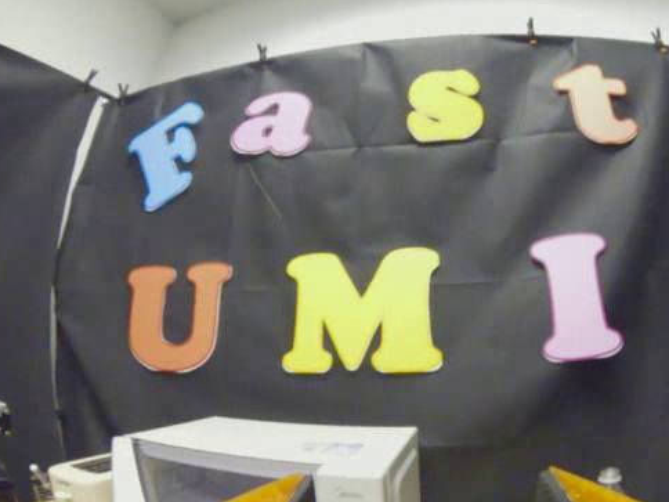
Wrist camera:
Measured from the camera, the point at (187, 201) is 1.16 metres away.
The point at (350, 256) and the point at (241, 35) sit about 1.07 metres from each other.
The point at (303, 32) and the point at (492, 197) sit about 0.91 metres from each other.
In this image, the depth of the point at (303, 32) is roughly 1.31 metres.
Relative to the camera, the point at (261, 65) sits at a depth of 1.24 metres.
